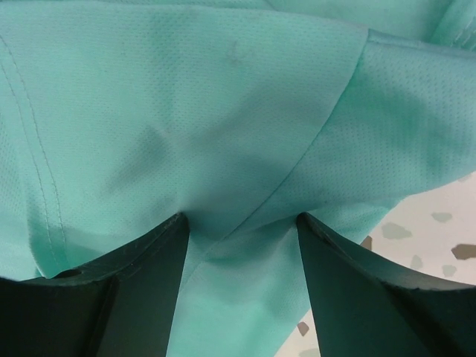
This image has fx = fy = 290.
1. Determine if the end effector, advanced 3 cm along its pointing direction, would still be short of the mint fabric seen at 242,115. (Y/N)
N
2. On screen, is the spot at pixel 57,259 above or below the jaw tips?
below
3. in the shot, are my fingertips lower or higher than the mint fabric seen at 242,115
lower
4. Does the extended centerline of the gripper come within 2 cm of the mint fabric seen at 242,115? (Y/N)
N
